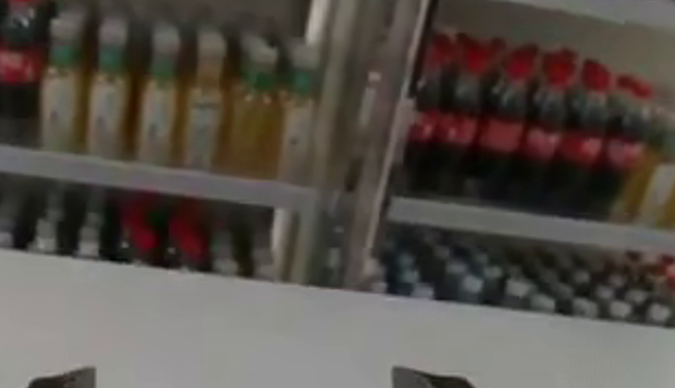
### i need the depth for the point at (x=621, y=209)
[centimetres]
Roughly 133.5 centimetres

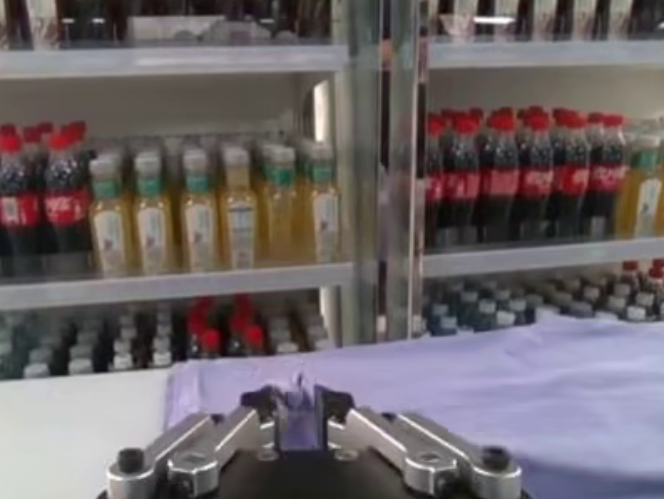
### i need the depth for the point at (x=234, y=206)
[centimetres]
Roughly 91.9 centimetres

